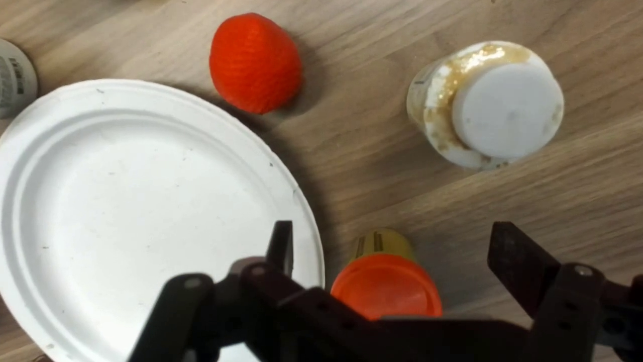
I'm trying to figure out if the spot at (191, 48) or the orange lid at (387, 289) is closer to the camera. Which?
the orange lid at (387, 289)
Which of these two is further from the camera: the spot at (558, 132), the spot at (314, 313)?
the spot at (558, 132)
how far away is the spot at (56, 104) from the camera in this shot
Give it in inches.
~7.8 inches
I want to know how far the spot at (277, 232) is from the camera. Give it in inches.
~5.6 inches
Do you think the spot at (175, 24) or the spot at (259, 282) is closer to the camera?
the spot at (259, 282)
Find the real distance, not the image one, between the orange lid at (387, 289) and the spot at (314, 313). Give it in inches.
~3.2 inches
